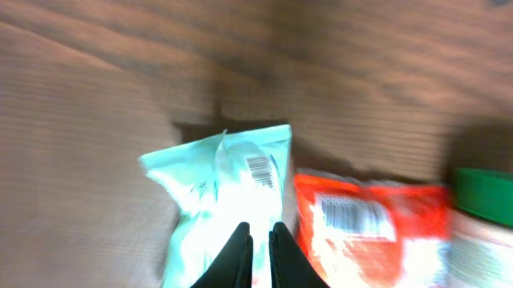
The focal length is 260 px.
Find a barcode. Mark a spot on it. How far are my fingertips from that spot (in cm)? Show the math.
Where the fingertips would meet: at (256, 236), depth: about 9.5 cm
Barcode: at (259, 163), depth: about 13.7 cm
Forward = object depth - fingertip depth = 13.7 - 9.5 = 4.2 cm
Right of the fingertips: about 0.1 cm
Down from the fingertips: about -2.4 cm
Straight-line distance = sqrt(forward^2 + right^2 + down^2) = sqrt(4.2^2 + 0.1^2 + (-2.4)^2) = 4.8 cm
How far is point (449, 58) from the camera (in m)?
0.172
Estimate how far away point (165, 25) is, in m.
0.153
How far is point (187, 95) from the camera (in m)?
0.157
